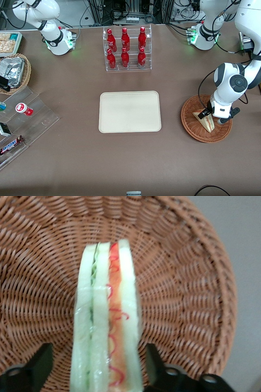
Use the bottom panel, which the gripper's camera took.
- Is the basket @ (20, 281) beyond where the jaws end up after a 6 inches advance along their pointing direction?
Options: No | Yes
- No
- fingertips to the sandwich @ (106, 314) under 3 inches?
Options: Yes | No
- Yes
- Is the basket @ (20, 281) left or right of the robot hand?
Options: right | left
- left
